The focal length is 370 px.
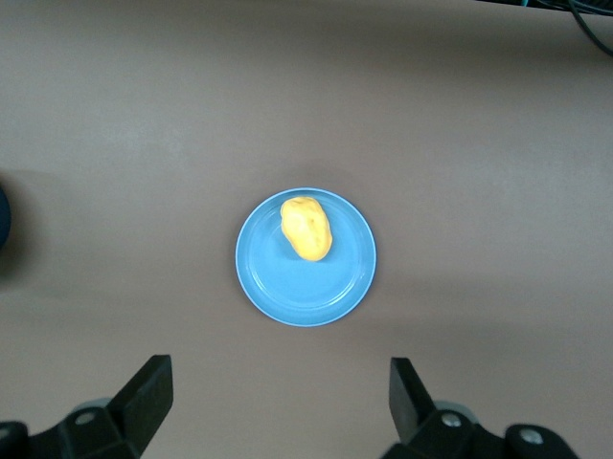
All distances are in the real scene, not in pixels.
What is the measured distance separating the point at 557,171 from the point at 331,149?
335 mm

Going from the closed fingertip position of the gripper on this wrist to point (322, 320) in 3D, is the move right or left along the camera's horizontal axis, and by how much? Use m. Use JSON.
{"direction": "right", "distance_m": 0.030}

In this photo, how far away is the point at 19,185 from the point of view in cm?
54.6

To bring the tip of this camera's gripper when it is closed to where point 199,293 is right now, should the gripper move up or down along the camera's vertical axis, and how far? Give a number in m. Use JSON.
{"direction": "down", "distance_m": 0.034}

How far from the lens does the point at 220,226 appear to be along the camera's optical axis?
21.60 inches

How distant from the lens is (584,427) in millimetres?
566

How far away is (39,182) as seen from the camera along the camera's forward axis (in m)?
0.545

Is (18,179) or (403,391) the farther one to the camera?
(18,179)

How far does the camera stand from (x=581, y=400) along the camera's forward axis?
1.848ft

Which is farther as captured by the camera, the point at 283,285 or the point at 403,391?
the point at 283,285

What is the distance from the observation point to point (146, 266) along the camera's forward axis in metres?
0.553

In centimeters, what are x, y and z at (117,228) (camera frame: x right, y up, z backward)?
(-28.6, 0.4, -54.9)

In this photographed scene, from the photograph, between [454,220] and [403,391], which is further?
[454,220]

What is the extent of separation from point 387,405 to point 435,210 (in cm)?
30.5

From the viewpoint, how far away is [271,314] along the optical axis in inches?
21.16

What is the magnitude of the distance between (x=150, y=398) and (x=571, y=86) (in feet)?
2.140

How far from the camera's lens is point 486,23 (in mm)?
527

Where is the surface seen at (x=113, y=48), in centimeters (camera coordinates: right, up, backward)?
(-28.3, 26.5, -53.2)

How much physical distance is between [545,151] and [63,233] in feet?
2.378

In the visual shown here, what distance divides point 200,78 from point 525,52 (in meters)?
0.471

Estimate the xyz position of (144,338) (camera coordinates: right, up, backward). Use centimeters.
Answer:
(-25.0, -16.4, -56.0)

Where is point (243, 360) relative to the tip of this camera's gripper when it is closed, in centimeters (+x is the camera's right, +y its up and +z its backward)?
(-8.8, -13.6, -39.8)

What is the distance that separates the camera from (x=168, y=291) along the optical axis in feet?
1.822

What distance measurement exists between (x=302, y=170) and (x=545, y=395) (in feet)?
1.658

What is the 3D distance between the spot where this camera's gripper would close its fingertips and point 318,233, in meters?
0.334
